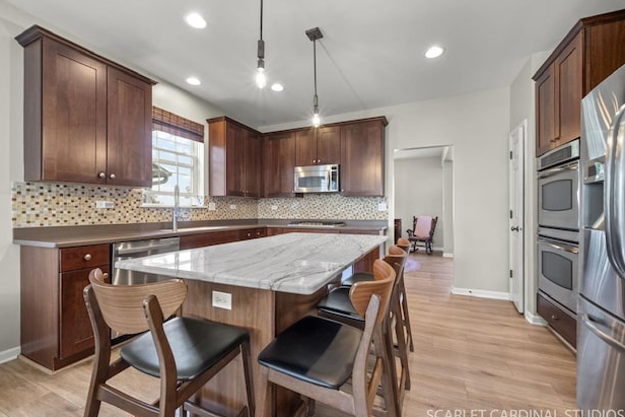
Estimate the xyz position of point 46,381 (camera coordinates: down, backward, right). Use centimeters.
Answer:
(114, -178, -175)

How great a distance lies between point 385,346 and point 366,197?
327cm

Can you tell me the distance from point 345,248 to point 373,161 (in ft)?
8.19

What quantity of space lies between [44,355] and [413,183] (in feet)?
25.4

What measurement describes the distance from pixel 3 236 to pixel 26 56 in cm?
139

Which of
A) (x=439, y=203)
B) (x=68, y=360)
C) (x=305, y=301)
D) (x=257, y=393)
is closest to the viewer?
(x=257, y=393)

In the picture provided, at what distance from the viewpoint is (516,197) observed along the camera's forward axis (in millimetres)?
3098

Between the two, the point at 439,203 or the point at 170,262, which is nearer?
the point at 170,262

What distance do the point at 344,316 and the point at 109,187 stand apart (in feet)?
8.54

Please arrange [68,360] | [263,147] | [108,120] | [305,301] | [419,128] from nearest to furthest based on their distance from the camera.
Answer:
[305,301] < [68,360] < [108,120] < [419,128] < [263,147]

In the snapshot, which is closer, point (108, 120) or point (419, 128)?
point (108, 120)

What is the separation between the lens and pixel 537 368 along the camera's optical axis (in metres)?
1.94

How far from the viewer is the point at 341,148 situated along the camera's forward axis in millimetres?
4159

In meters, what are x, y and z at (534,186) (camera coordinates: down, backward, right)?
(-0.22, -2.74, 2.18)

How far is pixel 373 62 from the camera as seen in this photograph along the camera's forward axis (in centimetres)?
293

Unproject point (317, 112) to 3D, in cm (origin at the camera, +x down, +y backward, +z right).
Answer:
(-90, -258, 4)

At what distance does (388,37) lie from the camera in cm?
249

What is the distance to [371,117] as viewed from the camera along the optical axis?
13.8 feet

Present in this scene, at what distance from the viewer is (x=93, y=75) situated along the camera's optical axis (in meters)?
2.32

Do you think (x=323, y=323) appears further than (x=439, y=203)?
No

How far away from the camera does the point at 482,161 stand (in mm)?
3601

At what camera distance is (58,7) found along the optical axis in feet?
6.96

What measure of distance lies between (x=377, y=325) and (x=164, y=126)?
341 cm
